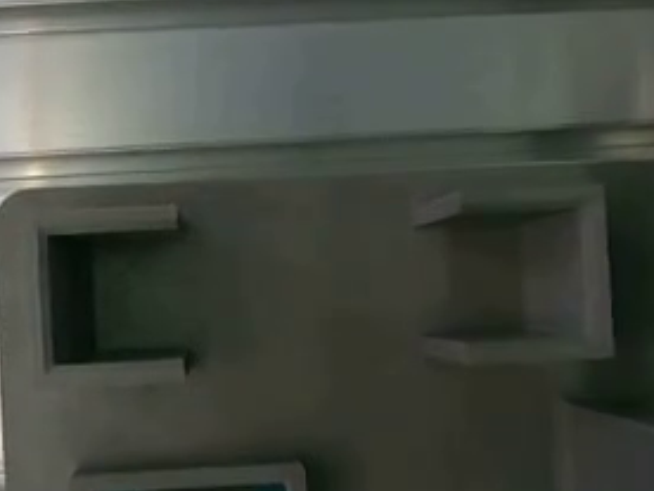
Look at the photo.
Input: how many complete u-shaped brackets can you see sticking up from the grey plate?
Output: two
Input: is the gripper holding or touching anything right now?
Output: no gripper in view
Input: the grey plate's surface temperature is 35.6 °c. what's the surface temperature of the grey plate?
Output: the grey plate's surface temperature is 35.6 °c.
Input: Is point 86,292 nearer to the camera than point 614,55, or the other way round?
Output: Point 86,292 is closer to the camera.
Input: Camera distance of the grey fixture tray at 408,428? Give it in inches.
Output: That's 9.6 inches.
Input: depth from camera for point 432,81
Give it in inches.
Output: Maybe 10.0 inches.
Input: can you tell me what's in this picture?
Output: a grey plate with two raised u-shaped brackets facing each other sits next to a shiny metal strip, with parts of other raised pieces showing at the bottom and right edges.
